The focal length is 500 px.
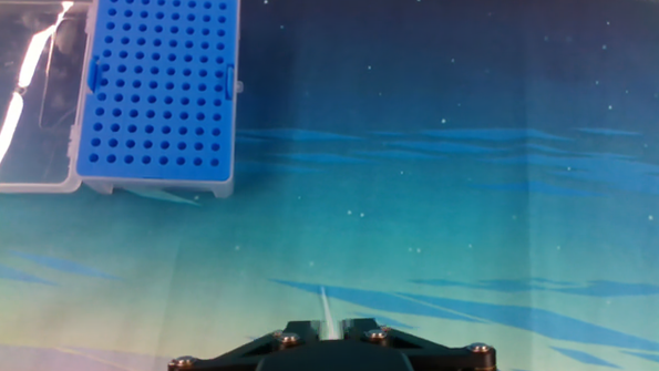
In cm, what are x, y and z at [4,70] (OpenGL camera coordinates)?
(-19.9, 7.0, -31.1)

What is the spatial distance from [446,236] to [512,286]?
52 mm

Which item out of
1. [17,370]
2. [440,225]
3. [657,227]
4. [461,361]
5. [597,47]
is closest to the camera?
[461,361]

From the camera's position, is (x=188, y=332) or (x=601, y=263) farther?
(x=601, y=263)

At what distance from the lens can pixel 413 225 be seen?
0.322m

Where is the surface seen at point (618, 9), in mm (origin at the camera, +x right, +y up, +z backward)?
(228, 139, -394)

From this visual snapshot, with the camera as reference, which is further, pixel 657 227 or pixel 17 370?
pixel 657 227

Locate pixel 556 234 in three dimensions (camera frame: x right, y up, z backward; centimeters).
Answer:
(15.2, -3.3, -33.4)

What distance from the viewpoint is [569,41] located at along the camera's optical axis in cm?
37.9

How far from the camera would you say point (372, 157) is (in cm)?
33.2

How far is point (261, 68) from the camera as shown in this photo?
0.339 meters

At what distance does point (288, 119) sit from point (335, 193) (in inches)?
2.30

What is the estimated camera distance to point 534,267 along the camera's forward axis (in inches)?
12.78

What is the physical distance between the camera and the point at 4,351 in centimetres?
27.1

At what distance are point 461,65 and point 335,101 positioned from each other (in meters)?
0.098

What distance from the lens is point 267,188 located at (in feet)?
1.038

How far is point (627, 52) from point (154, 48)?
13.50 inches

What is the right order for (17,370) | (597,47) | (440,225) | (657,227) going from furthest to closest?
(597,47) > (657,227) > (440,225) > (17,370)

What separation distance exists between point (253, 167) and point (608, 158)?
251 millimetres

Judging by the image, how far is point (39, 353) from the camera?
0.896 feet

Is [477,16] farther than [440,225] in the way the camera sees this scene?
Yes

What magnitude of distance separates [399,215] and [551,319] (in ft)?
0.382

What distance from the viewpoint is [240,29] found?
345mm
